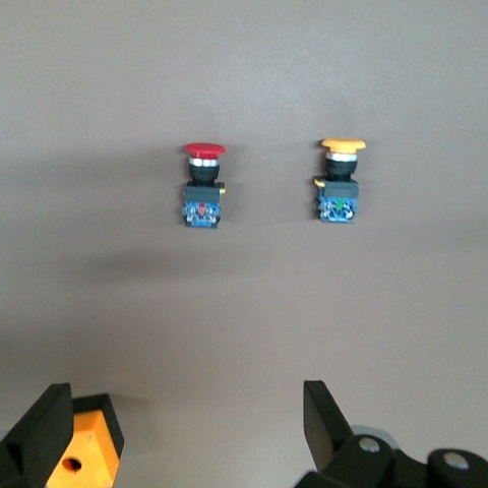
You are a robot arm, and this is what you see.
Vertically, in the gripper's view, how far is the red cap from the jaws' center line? up: 12.3 centimeters
